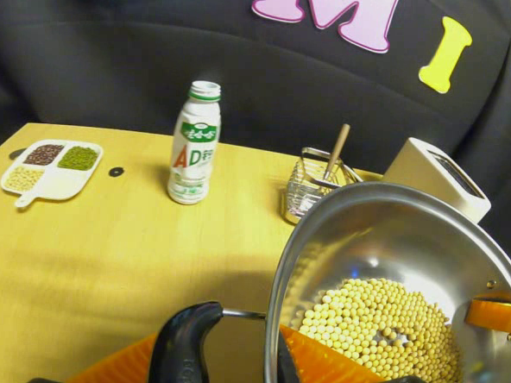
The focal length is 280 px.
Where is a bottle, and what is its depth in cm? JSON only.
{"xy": [193, 144], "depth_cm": 35.4}
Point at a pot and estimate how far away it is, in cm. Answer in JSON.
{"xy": [406, 269], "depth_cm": 22.4}
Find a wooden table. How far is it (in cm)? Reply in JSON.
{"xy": [34, 278], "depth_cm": 27.1}
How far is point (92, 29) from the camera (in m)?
0.428
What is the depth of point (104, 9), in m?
0.396
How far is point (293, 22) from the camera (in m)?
0.473
